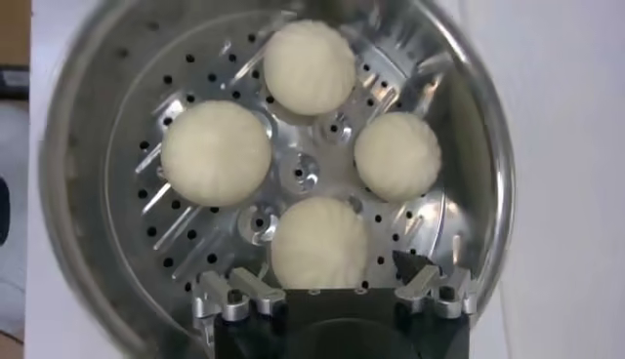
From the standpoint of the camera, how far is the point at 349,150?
0.28 m

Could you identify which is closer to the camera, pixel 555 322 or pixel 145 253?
pixel 145 253

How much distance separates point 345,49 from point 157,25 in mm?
132

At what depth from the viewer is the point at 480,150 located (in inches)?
9.35

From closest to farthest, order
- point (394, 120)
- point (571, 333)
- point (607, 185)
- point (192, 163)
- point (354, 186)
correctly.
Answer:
point (192, 163) → point (394, 120) → point (354, 186) → point (571, 333) → point (607, 185)

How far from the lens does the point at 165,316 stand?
8.55 inches

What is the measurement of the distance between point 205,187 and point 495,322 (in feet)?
1.48

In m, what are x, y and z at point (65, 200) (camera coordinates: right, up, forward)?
(-0.123, -0.008, 0.157)

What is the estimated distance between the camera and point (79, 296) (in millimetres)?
147

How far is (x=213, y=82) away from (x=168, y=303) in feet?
0.54

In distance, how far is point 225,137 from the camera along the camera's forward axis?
20.3 cm

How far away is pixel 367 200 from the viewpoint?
10.97 inches

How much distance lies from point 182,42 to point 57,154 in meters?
0.13

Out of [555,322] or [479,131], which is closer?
[479,131]

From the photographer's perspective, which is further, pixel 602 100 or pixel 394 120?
pixel 602 100

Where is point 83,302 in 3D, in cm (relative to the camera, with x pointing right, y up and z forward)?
(-10.7, -5.5, 14.8)

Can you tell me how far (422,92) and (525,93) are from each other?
0.821ft

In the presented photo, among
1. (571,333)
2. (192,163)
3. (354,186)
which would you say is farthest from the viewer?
(571,333)

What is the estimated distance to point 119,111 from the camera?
0.22m

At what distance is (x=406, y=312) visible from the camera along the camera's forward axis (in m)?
0.15

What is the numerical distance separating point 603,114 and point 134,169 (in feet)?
1.98

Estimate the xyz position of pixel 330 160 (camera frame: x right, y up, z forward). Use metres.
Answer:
(0.012, 0.019, 0.273)

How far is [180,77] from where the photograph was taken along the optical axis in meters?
0.24
